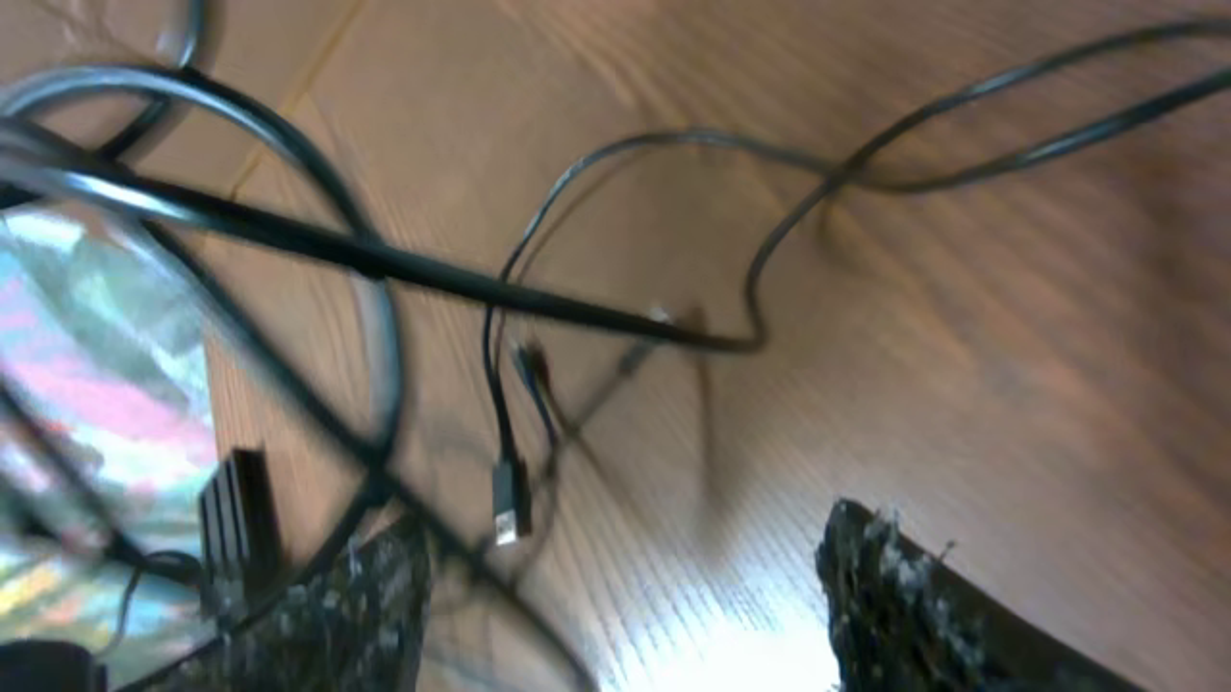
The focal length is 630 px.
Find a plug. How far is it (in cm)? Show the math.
Position in the image: (510, 477)
Opposite edges: (509, 460), (513, 540)
Size in pixels = √((513 - 509)² + (540 - 460)²) = 80 px
Actual size ≈ 4.0 cm
Depth = focal length × actual size / size in pixels = 630 × 4.0 / 80 = 31.5 cm
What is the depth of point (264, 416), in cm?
51.2
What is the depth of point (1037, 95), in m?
0.22
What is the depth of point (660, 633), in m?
0.25
